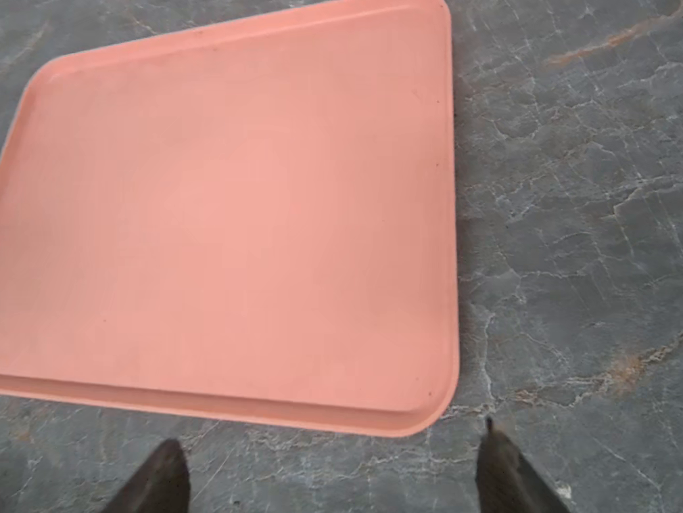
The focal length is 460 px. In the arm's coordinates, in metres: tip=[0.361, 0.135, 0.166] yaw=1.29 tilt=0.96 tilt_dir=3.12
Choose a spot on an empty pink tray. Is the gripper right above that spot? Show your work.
Empty pink tray: pixel (211, 206)
Where the gripper would land: (432, 449)
Error right in the image ≈ -0.135 m
Error up in the image ≈ 0.141 m
Image right, in the arm's axes = (cos(yaw), sin(yaw)) = (cos(1.29), sin(1.29)) = (0.277, 0.961)
Image up, in the arm's axes = (-sin(yaw), cos(yaw)) = (-0.961, 0.277)
Move = error right × image right + error up × image up = -0.135 × (0.277, 0.961) + 0.141 × (-0.961, 0.277) = (-0.173, -0.091) m
Goal = tip + move = (0.361, 0.135) + (-0.173, -0.091) = (0.188, 0.044) m
Distance to move = √((-0.173)² + (-0.091)²) = 0.195 m
Lined up (within 0.02 m)? 0.195 ≥ 0.02, so no
